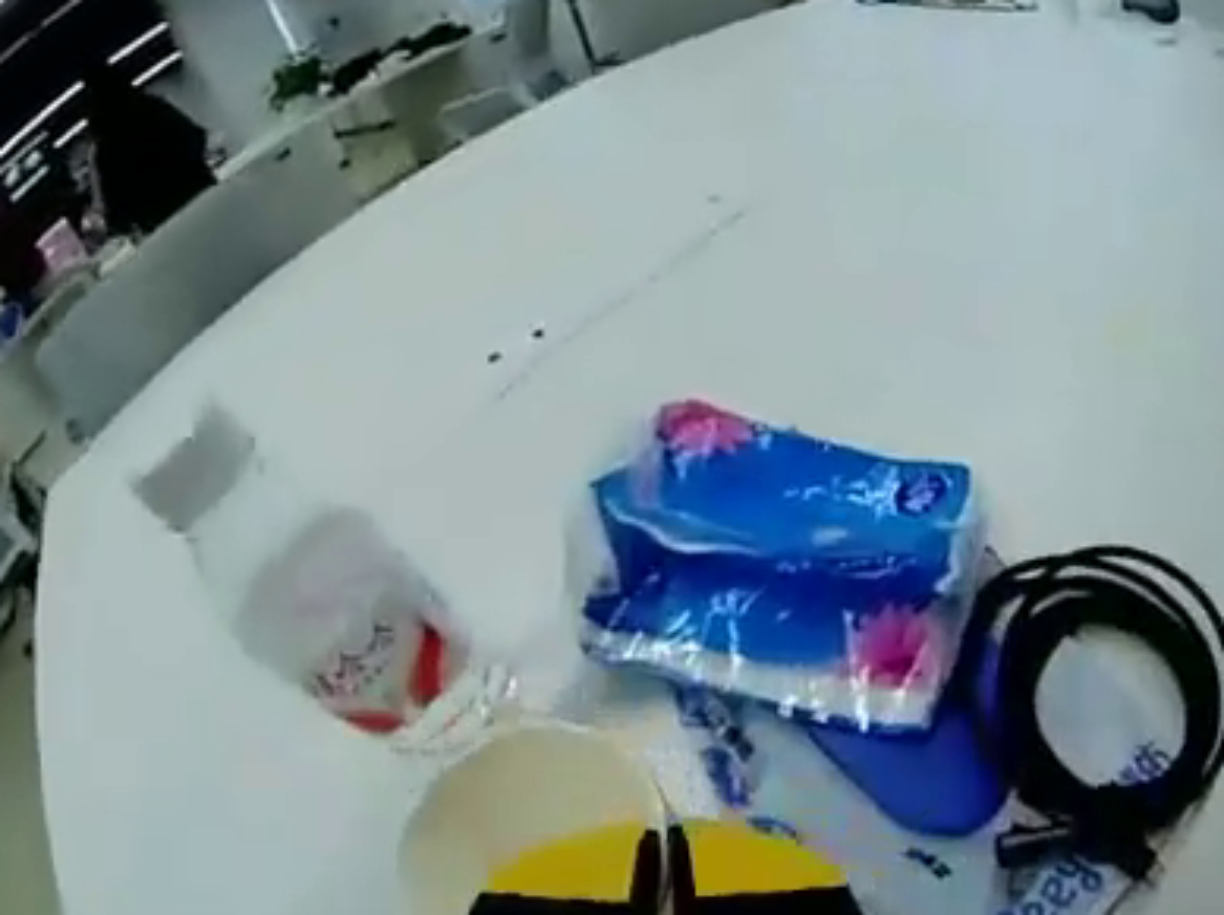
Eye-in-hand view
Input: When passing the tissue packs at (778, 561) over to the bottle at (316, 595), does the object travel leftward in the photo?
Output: yes
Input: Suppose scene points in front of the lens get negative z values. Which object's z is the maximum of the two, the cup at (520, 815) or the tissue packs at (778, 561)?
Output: the cup
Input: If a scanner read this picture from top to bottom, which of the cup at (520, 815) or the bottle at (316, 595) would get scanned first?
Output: the bottle
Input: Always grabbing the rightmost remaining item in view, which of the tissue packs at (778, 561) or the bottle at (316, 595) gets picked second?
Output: the bottle
